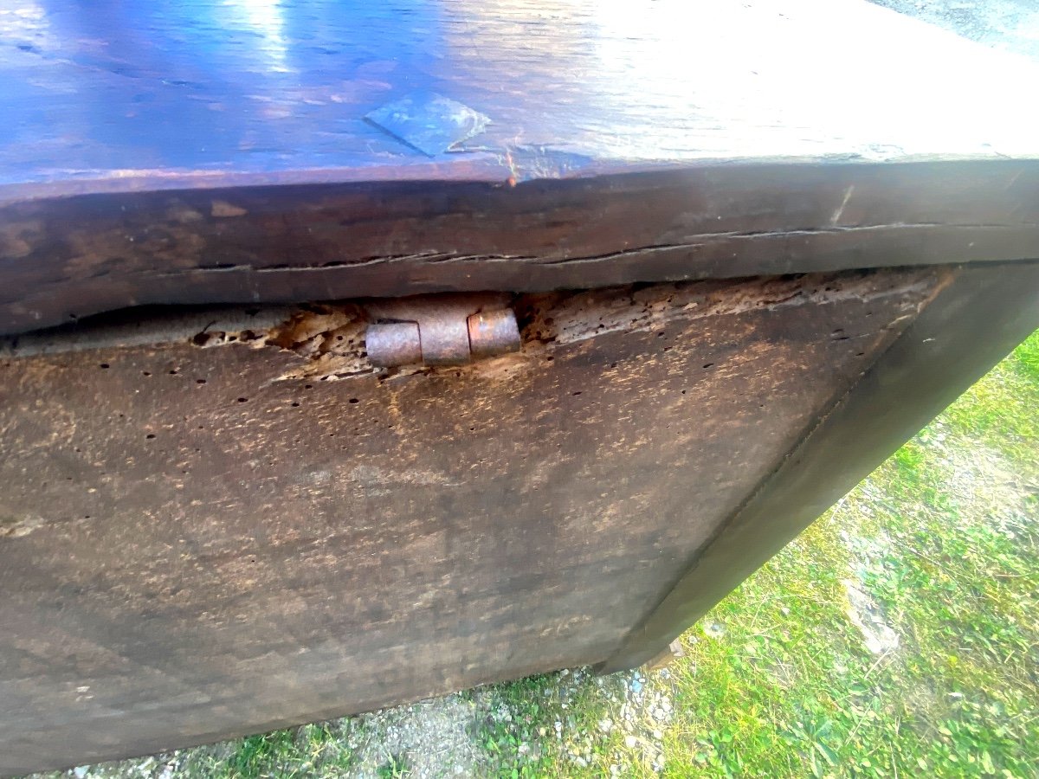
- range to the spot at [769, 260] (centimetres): 29.9
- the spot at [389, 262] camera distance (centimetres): 25.9
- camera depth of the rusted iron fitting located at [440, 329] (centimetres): 28.5
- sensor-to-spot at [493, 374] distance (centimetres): 34.3
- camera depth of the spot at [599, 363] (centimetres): 35.6
